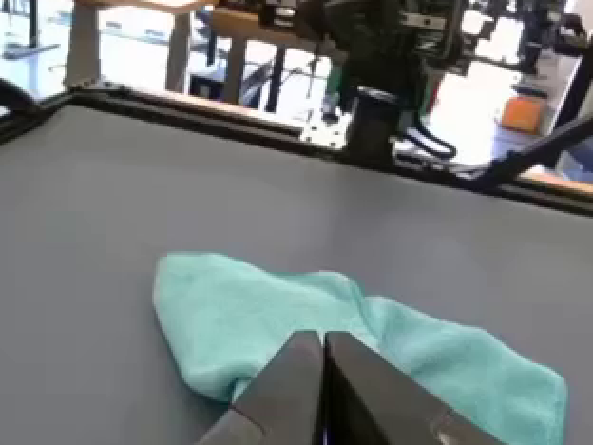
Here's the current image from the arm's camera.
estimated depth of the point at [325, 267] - 50.7 centimeters
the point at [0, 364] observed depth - 31.5 centimeters
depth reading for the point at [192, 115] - 77.8 centimeters
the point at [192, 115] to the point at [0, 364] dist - 50.9 centimeters
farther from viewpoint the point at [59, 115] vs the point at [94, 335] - the point at [59, 115]
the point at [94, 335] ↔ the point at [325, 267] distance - 21.1 centimeters
